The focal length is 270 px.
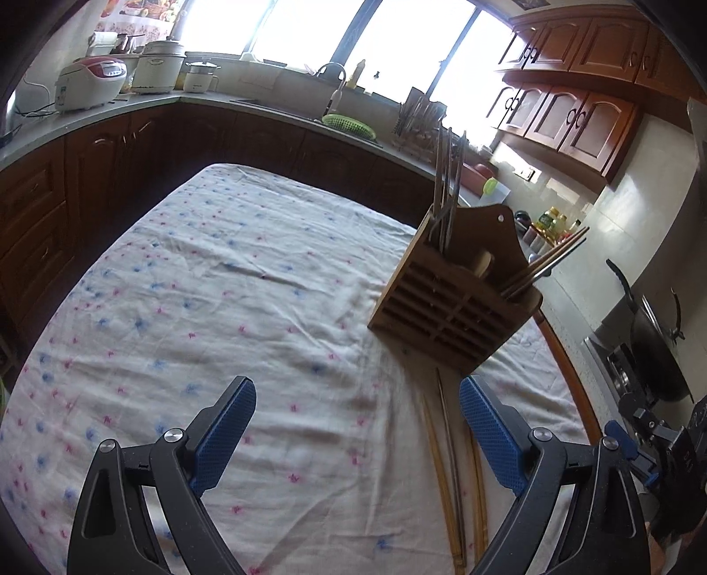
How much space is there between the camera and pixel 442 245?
0.798ft

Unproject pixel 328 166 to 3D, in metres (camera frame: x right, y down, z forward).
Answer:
(-0.135, -0.634, 1.156)

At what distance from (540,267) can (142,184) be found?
1464mm

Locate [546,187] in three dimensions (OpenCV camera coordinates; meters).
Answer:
(1.076, -0.656, 1.176)

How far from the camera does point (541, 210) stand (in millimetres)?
1194

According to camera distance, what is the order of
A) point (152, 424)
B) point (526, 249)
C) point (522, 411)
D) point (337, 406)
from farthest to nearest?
point (526, 249)
point (522, 411)
point (337, 406)
point (152, 424)

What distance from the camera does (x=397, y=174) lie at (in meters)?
1.19

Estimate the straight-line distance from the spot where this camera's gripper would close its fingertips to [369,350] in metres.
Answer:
0.15

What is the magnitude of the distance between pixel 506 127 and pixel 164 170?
6.336 ft

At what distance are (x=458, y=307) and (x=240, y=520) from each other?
0.26 meters

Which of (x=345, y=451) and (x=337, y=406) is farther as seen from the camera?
(x=337, y=406)

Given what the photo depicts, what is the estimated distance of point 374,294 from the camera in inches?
13.95

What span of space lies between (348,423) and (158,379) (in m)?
0.16

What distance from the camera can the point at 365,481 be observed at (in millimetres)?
176

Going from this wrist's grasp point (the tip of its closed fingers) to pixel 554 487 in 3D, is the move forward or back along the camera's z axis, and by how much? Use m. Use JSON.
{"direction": "back", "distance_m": 0.087}

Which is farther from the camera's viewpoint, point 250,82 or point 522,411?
point 250,82

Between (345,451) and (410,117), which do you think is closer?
(345,451)

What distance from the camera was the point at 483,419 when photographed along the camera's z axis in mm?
87

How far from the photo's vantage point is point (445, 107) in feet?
4.25

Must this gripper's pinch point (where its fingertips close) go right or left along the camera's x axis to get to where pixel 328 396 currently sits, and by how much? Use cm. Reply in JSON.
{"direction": "left", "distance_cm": 2.5}

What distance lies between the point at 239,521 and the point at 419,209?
4.561 feet

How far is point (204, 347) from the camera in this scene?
199 millimetres

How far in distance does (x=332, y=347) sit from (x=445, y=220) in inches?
6.32

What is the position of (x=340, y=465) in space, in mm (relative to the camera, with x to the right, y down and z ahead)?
(-13, 122, 179)

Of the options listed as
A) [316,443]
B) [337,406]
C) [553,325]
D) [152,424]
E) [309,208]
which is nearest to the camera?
[152,424]

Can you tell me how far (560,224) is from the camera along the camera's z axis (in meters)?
1.01

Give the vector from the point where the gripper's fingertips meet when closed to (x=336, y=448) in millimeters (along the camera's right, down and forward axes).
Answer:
(-16, 77, 58)
